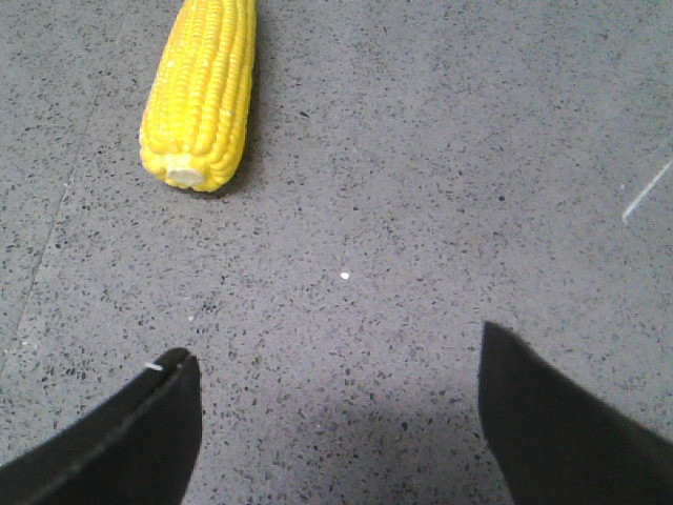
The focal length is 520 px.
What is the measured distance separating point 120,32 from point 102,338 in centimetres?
21.2

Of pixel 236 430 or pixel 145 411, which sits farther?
pixel 236 430

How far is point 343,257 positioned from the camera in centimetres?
26.5

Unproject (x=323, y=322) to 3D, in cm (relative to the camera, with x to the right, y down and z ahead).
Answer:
(-0.5, 3.9, 24.6)

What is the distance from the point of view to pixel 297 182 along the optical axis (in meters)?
0.288

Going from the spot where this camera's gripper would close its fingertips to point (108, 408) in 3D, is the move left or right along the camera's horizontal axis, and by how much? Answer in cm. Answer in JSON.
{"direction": "left", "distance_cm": 4.0}

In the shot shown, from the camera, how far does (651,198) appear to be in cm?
29.7

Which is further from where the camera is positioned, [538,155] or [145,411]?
[538,155]

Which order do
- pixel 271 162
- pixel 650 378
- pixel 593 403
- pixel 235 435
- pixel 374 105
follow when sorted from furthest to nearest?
pixel 374 105
pixel 271 162
pixel 650 378
pixel 235 435
pixel 593 403

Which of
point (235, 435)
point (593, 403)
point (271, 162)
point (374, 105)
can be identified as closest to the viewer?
point (593, 403)

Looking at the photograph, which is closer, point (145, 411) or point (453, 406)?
point (145, 411)

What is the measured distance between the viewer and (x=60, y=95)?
31.0cm

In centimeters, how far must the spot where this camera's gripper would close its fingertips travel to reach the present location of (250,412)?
12.1

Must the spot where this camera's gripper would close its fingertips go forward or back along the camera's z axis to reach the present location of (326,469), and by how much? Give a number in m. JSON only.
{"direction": "forward", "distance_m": 0.097}

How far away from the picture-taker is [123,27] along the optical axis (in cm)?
34.5

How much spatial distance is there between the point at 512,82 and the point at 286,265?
199 millimetres

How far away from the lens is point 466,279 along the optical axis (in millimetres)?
263

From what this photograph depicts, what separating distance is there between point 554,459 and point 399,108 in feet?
0.870

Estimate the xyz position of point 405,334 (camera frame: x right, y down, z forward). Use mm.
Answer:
(34, 44, 246)

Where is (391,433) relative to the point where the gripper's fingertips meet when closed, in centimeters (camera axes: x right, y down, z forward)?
(2.2, 5.1, 10.6)

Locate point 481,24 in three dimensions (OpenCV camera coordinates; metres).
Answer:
(0.104, -0.152, 0.369)

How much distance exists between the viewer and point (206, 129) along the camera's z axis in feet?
0.818

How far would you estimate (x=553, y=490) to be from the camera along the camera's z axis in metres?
0.085

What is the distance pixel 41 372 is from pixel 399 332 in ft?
0.522

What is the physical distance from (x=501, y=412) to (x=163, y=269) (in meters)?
0.191

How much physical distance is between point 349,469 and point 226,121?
6.68 inches

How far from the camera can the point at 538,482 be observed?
91 mm
